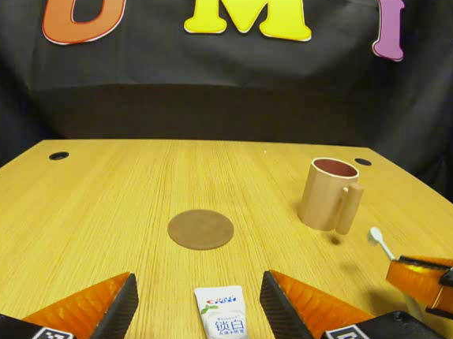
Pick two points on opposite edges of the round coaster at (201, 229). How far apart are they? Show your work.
Physical span ≈ 9.0 cm
Opposite edges: (167, 229), (233, 229)
Span in pixels = 233 - 167 = 66 px
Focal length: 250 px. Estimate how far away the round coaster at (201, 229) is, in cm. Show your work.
Distance = focal length · physical span / span in pixels = 250 · 9.0 / 66 = 34.1 cm
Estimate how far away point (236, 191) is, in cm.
43.9
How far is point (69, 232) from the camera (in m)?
0.31
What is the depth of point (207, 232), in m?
0.33
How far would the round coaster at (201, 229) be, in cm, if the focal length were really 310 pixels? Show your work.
Distance = focal length · physical span / span in pixels = 310 · 9.0 / 66 = 42.3 cm
